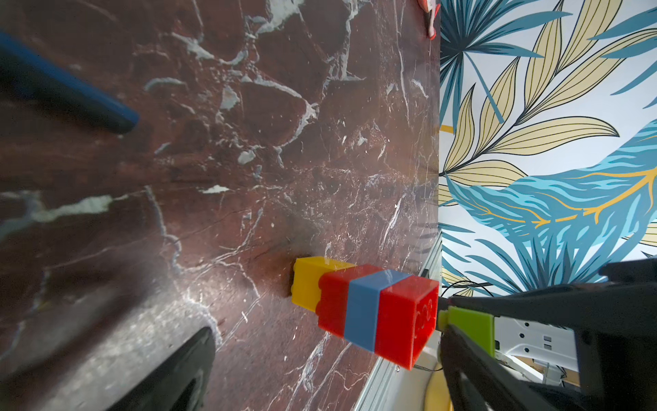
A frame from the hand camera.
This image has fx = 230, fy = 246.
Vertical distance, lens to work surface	13 cm
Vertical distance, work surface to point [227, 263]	0 cm
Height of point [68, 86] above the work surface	2 cm
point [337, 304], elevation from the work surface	5 cm
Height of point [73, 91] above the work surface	2 cm
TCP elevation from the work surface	8 cm
